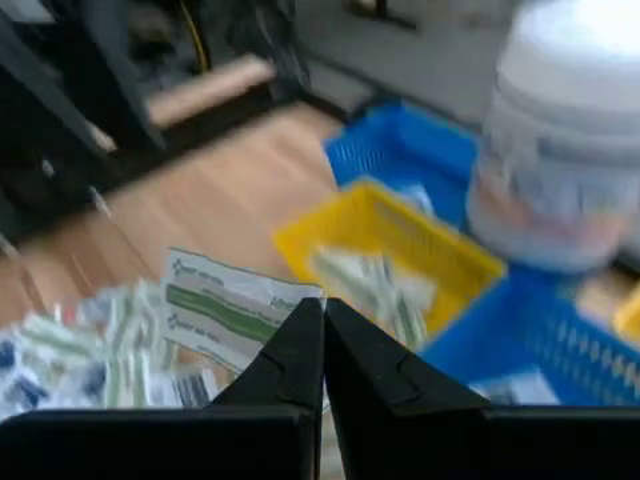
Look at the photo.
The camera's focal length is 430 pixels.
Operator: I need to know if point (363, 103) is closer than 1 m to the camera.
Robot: Yes
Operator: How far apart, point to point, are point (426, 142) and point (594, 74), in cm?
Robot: 25.4 cm
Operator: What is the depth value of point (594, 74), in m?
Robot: 0.222 m
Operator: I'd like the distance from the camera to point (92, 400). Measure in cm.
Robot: 31.7 cm
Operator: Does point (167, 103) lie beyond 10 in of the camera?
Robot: Yes
